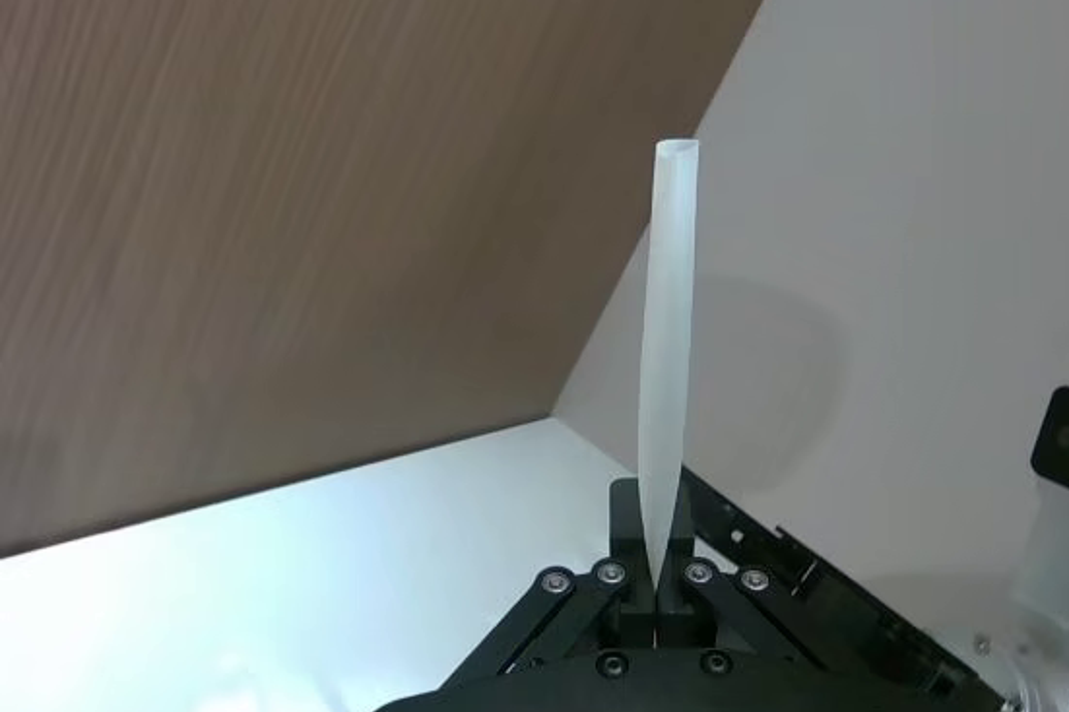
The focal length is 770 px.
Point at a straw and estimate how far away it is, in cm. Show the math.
Position in the image: (664, 371)
Endpoints: (652, 582), (678, 141)
Span in pixels = sqrt((678 - 652)^2 + (582 - 141)^2) = 442 px
Real span: about 9.5 cm
Depth = focal length * real span / span in pixels = 770 * 9.5 / 442 = 16.5 cm
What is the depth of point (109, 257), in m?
0.342
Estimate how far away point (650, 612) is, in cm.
15.5
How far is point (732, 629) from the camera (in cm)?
15.1
